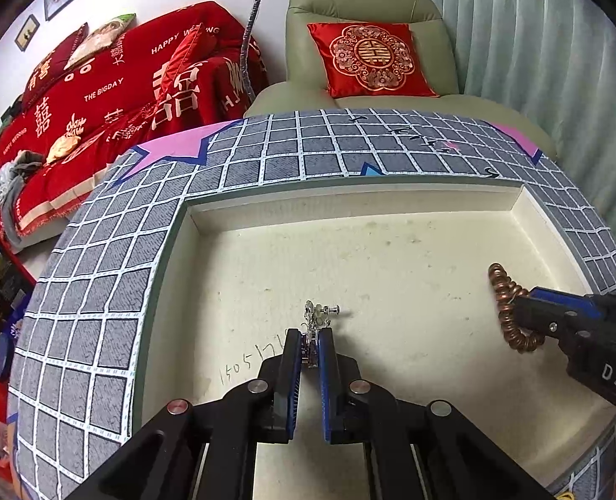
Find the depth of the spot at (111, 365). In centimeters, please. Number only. 12.3
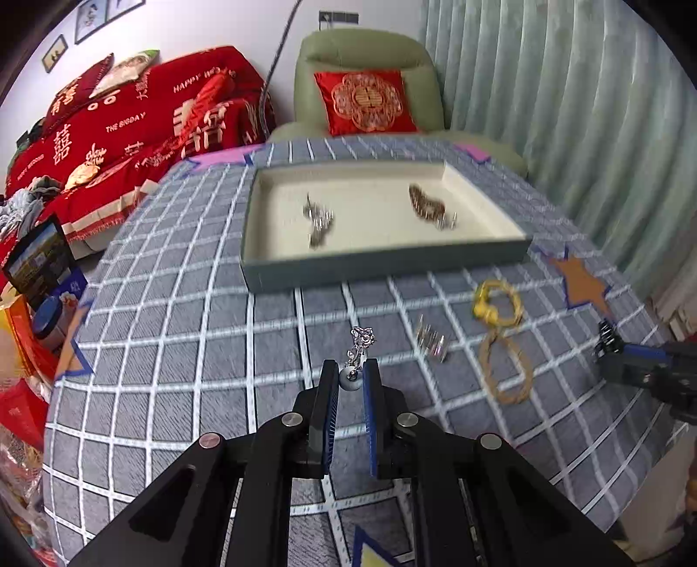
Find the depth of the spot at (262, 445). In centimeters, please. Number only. 6.6
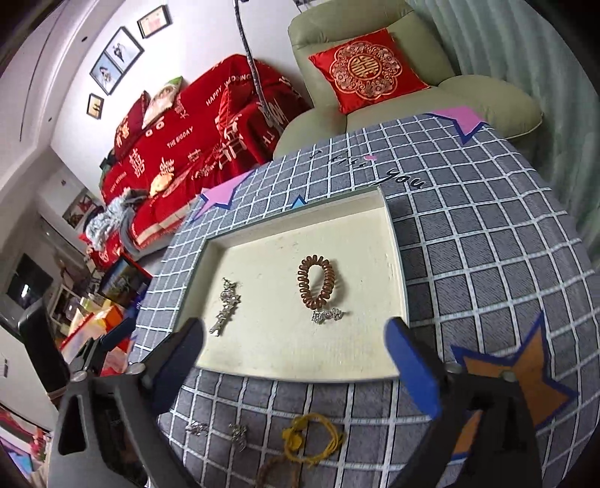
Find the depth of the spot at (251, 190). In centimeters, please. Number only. 48.1
